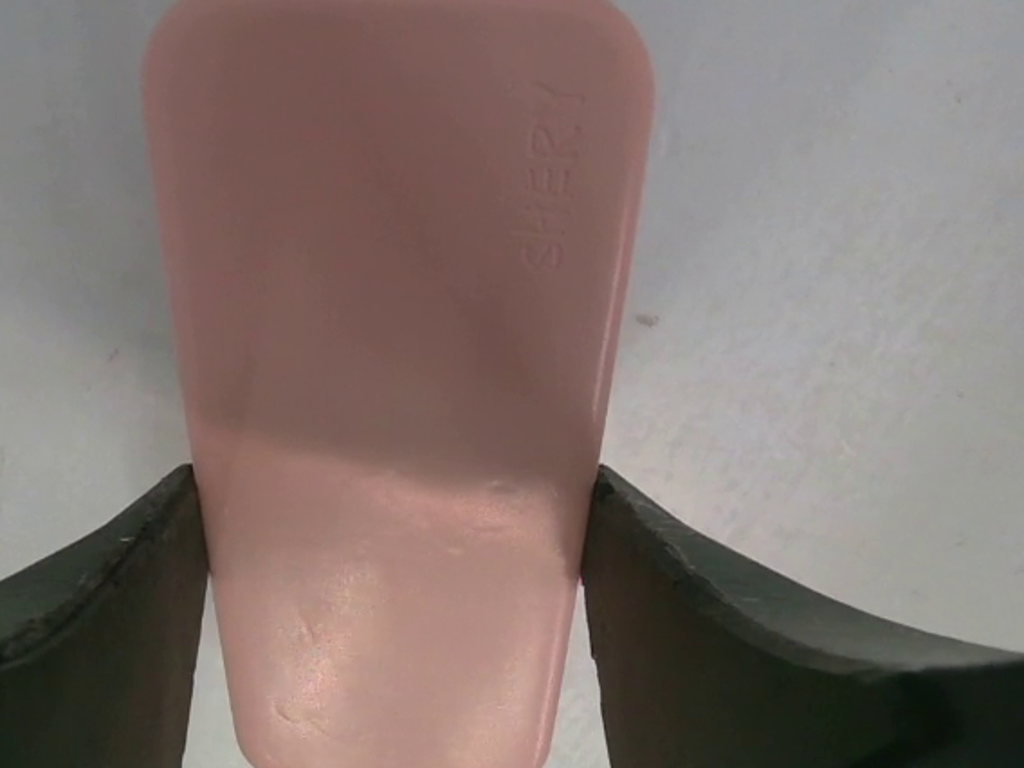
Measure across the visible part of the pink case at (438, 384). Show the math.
Real span ≈ 7.0 cm
Opposite edges: (183, 380), (608, 387)
Span in the image = √((608 − 183)² + (387 − 380)²) = 425 px
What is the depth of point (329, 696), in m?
0.155
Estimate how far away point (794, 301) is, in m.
0.148
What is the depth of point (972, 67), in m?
0.127
